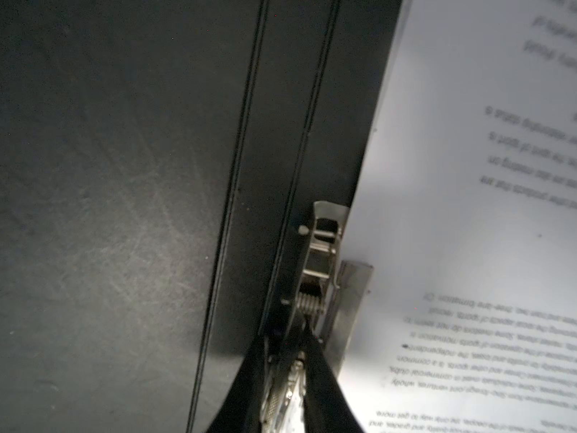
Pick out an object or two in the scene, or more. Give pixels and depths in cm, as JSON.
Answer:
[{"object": "metal clip", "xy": [321, 258], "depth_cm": 8.5}]

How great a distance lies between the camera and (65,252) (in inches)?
3.14

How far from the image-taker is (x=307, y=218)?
0.274 ft

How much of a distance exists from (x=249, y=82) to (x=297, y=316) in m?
0.074

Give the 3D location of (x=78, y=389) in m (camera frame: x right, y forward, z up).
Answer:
(-0.081, 0.094, -0.063)

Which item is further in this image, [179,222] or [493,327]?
[493,327]

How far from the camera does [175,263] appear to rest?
0.083 meters

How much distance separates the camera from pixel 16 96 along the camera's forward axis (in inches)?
2.65

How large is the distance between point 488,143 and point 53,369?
0.565 ft

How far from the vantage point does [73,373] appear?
9.2cm

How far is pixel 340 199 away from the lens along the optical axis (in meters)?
0.083

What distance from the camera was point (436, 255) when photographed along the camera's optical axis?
9.0 cm

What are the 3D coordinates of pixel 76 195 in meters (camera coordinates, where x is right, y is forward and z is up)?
(-0.067, 0.076, 0.006)

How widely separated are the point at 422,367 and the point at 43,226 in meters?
0.149

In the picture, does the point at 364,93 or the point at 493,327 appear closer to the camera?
the point at 364,93

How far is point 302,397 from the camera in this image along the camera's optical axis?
0.314 feet

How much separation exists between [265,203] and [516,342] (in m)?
0.121
